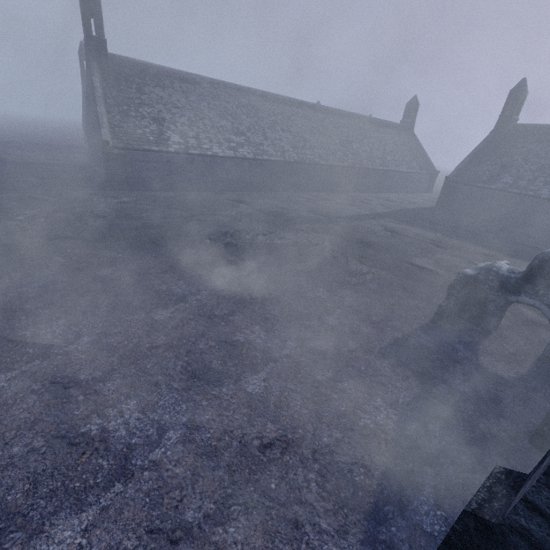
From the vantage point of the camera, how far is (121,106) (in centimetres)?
2067

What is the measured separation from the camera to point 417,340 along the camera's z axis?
7825 millimetres

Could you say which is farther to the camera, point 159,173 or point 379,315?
point 159,173

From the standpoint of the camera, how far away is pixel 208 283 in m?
9.35

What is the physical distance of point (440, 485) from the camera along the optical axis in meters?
4.39

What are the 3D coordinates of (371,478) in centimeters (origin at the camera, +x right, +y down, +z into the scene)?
(148, 313, 436)

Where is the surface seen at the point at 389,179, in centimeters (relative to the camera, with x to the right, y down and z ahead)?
(1526, -1267, 3752)

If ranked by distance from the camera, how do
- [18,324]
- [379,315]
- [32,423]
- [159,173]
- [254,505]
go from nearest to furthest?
[254,505]
[32,423]
[18,324]
[379,315]
[159,173]

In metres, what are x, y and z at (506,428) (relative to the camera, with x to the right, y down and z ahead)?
(4.50, 2.99, 5.49)

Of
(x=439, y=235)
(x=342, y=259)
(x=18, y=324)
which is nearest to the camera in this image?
(x=18, y=324)

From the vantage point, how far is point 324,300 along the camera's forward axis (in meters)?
9.23

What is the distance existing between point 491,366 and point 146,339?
852cm

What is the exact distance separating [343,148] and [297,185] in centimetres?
881

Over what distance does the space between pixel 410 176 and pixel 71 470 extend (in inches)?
1782

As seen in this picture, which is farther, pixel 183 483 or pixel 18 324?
pixel 18 324

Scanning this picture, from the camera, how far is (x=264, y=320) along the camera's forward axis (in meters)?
7.85

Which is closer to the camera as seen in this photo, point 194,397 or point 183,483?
point 183,483

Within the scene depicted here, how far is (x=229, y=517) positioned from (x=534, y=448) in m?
5.55

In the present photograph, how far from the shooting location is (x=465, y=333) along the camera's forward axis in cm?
845

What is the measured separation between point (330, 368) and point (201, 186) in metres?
21.3

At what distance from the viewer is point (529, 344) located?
326 inches

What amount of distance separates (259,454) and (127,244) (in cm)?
1002

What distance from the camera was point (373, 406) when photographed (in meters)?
5.60
